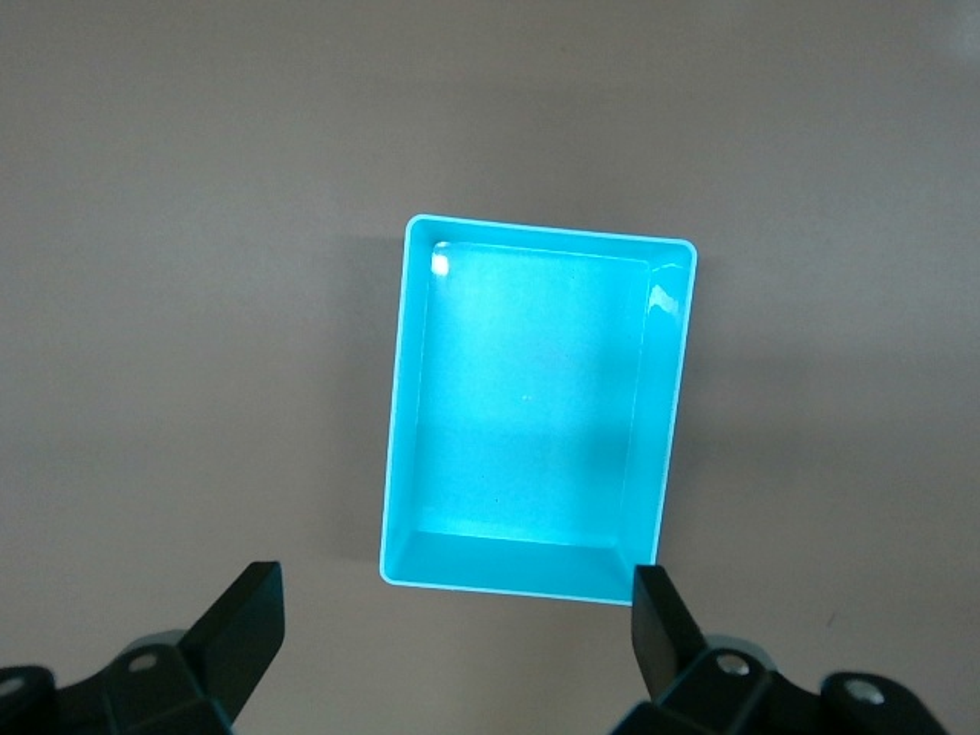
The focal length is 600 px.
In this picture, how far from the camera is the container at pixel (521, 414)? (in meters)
about 0.606 m
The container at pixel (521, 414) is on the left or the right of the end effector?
right
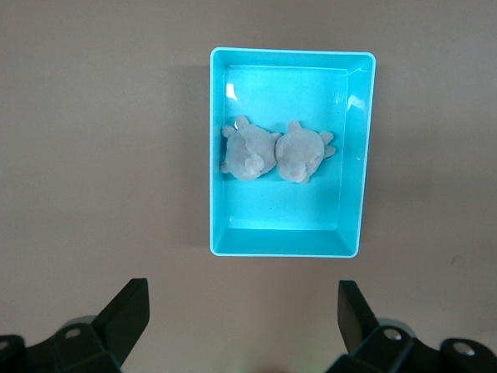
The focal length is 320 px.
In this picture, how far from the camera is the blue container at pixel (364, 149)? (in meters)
about 0.502 m
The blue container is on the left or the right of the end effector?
right
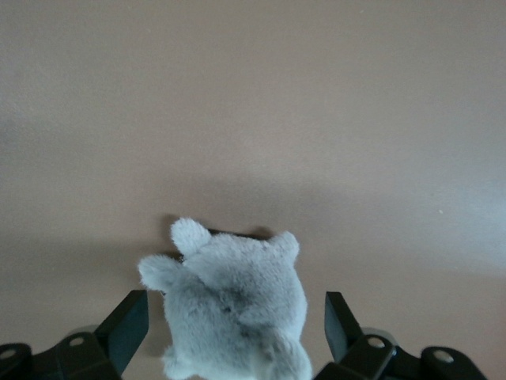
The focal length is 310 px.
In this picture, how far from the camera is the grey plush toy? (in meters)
about 0.173 m
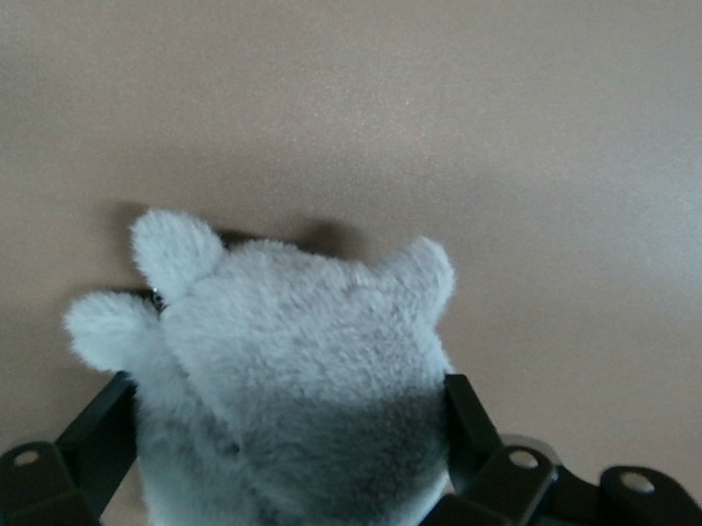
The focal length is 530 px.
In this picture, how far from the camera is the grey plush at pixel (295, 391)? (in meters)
about 0.128 m
